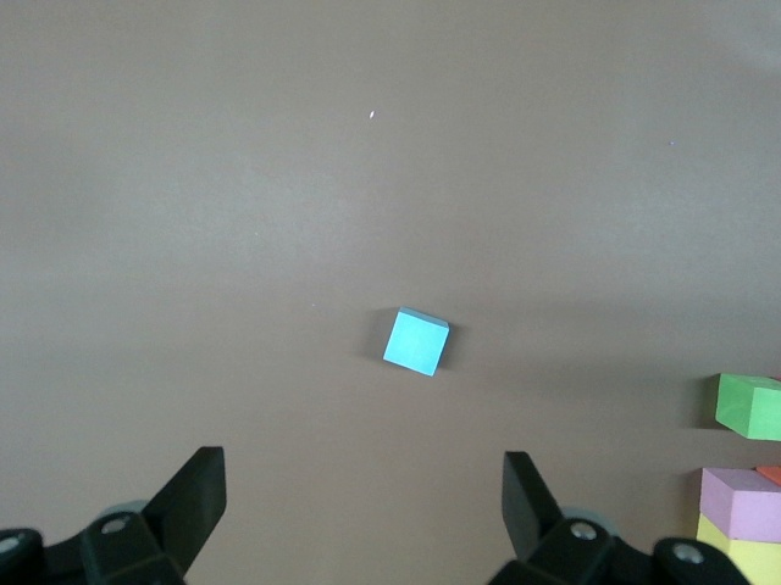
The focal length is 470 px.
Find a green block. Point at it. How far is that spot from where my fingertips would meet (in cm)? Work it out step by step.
Where the fingertips would meet: at (364, 476), depth ≈ 16.4 cm
Green block: at (751, 406), depth ≈ 52.5 cm
Ahead = object depth - fingertip depth = 52.5 - 16.4 = 36.1 cm
Right of the fingertips ≈ 41.0 cm
Down from the fingertips ≈ 6.0 cm
Total distance = sqrt(ahead^2 + right^2 + down^2) = sqrt(36.1^2 + 41.0^2 + 6.0^2) = 55.0 cm
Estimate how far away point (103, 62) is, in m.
0.593
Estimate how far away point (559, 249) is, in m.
0.580
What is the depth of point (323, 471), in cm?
62.6
